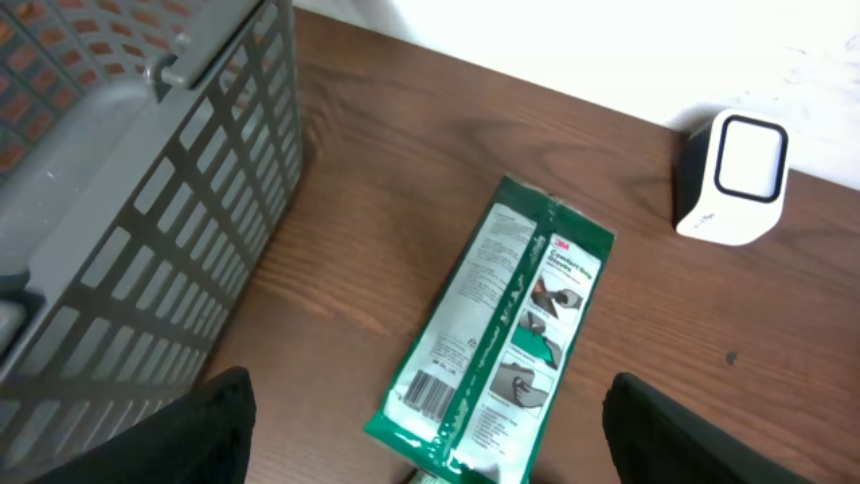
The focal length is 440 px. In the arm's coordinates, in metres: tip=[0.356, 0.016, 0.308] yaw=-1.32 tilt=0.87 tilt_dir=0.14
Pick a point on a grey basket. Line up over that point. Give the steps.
Grey basket: at (141, 261)
Spot straight below the gripper: (382, 418)
Offset right in the picture: about -0.121 m
Offset up in the picture: about 0.062 m
Picture right, in the arm's axes = (cos(yaw), sin(yaw)) = (cos(-1.32), sin(-1.32)) = (0.248, -0.969)
Picture up, in the arm's axes = (-sin(yaw), cos(yaw)) = (0.969, 0.248)
Move = offset right * picture right + offset up * picture up = -0.121 * (0.248, -0.969) + 0.062 * (0.969, 0.248) = (0.030, 0.133) m
New position = tip + move = (0.356, 0.016) + (0.030, 0.133) = (0.386, 0.149) m
Distance to move = sqrt(0.030^2 + 0.133^2) = 0.136 m
Already lined up (within 0.02 m)? 0.136 >= 0.02, so no
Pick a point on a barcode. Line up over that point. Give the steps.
Barcode: at (427, 397)
Spot straight below the gripper: (382, 418)
Offset right in the picture: about 0.036 m
Offset up in the picture: about 0.017 m
Picture right, in the arm's axes = (cos(yaw), sin(yaw)) = (cos(-1.32), sin(-1.32)) = (0.248, -0.969)
Picture up, in the arm's axes = (-sin(yaw), cos(yaw)) = (0.969, 0.248)
Move = offset right * picture right + offset up * picture up = 0.036 * (0.248, -0.969) + 0.017 * (0.969, 0.248) = (0.025, -0.031) m
New position = tip + move = (0.356, 0.016) + (0.025, -0.031) = (0.381, -0.015) m
Distance to move = sqrt(0.025^2 + (-0.031)^2) = 0.040 m
Already lined up (within 0.02 m)? 0.040 >= 0.02, so no
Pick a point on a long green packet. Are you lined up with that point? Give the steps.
Long green packet: at (461, 416)
Spot straight below the gripper: (382, 418)
Offset right in the picture: about 0.065 m
Offset up in the picture: about 0.003 m
Picture right, in the arm's axes = (cos(yaw), sin(yaw)) = (cos(-1.32), sin(-1.32)) = (0.248, -0.969)
Picture up, in the arm's axes = (-sin(yaw), cos(yaw)) = (0.969, 0.248)
Move = offset right * picture right + offset up * picture up = 0.065 * (0.248, -0.969) + 0.003 * (0.969, 0.248) = (0.019, -0.062) m
New position = tip + move = (0.356, 0.016) + (0.019, -0.062) = (0.375, -0.046) m
Distance to move = sqrt(0.019^2 + (-0.062)^2) = 0.065 m
Lined up (within 0.02 m)? 0.065 >= 0.02, so no
